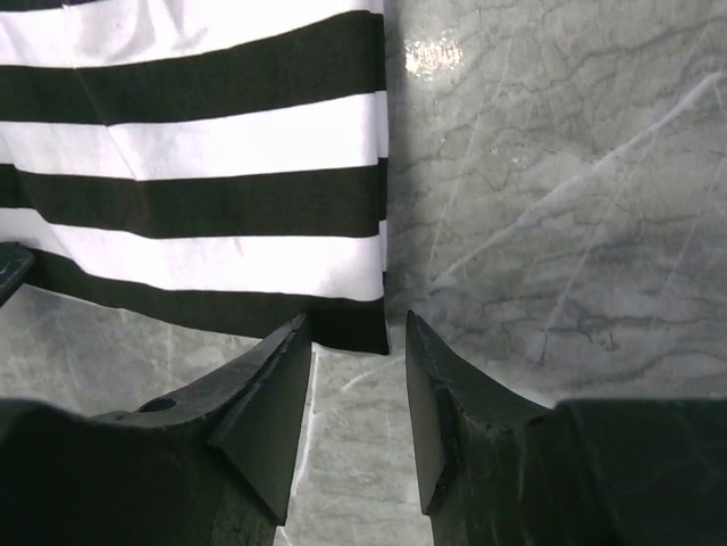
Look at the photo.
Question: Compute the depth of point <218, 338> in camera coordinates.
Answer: 196 mm or so.

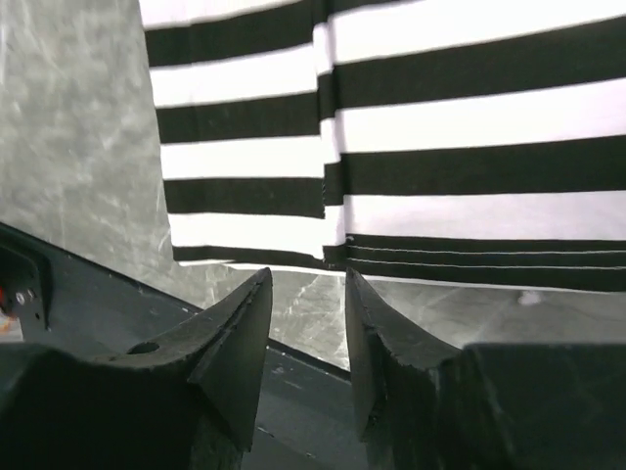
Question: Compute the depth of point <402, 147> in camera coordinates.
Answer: 165 mm or so.

